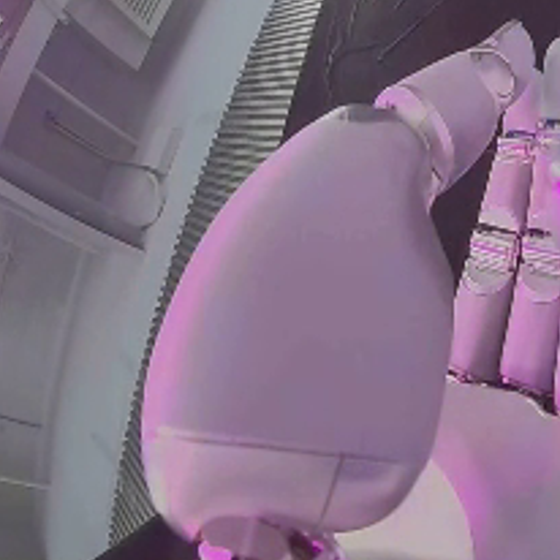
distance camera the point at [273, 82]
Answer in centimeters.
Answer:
127.4 cm, roughly.
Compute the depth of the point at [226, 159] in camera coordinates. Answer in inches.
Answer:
54.6 in, roughly.
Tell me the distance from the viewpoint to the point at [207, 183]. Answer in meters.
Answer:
Around 1.452 m.
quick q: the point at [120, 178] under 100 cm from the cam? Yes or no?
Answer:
no
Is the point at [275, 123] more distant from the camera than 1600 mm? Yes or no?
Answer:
no
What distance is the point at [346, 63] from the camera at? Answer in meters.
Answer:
Roughly 1.013 m from the viewpoint.
